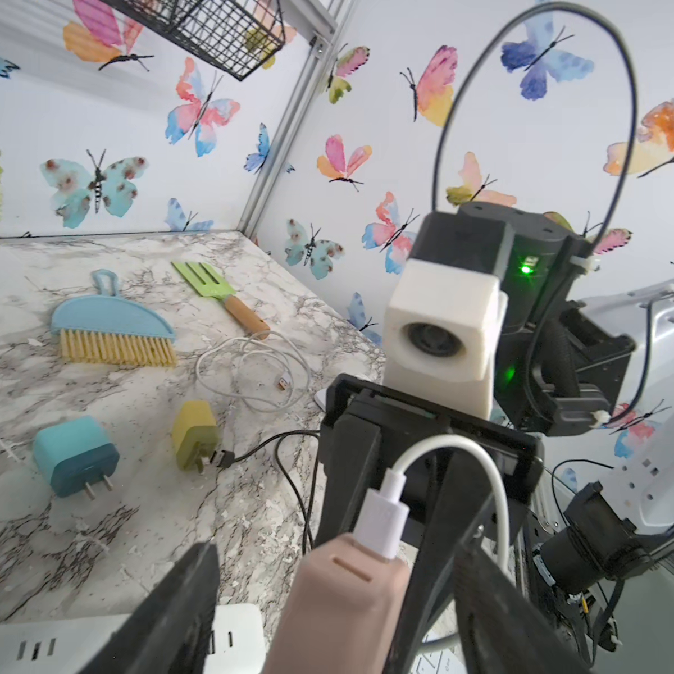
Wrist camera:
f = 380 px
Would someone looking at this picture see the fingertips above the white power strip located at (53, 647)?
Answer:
yes
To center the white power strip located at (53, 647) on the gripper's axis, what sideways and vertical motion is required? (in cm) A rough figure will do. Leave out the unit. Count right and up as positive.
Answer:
-15, -14
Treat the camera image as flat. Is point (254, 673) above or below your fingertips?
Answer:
below
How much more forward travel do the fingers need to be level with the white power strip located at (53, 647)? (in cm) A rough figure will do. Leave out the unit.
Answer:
5
